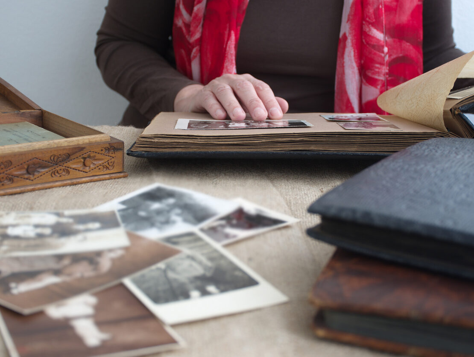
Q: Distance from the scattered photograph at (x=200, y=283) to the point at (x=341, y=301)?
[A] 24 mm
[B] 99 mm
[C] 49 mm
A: B
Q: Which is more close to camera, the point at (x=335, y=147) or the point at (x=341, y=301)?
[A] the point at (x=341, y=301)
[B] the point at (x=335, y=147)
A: A
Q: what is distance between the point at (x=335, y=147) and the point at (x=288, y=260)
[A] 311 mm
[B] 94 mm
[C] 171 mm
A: C
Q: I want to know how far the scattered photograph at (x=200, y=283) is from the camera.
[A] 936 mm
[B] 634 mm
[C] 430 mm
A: C
